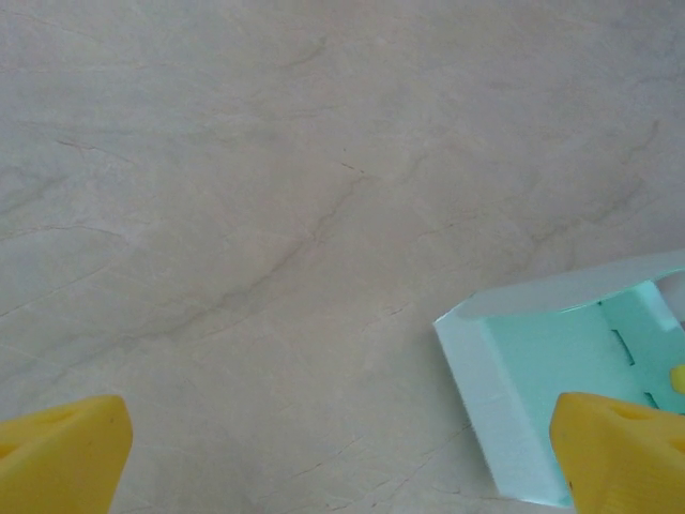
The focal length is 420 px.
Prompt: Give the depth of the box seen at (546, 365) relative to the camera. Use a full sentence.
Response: The box seen at (546, 365) has a depth from the camera of 274 mm.

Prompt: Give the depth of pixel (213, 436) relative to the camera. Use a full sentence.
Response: Pixel (213, 436) has a depth from the camera of 218 mm.

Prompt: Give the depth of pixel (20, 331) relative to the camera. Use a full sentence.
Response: Pixel (20, 331) has a depth from the camera of 219 mm.

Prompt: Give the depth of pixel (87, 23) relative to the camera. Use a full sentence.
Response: Pixel (87, 23) has a depth from the camera of 319 mm.

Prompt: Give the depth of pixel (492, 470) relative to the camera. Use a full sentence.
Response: Pixel (492, 470) has a depth from the camera of 221 mm.

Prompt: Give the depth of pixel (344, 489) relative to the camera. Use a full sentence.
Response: Pixel (344, 489) has a depth from the camera of 221 mm.

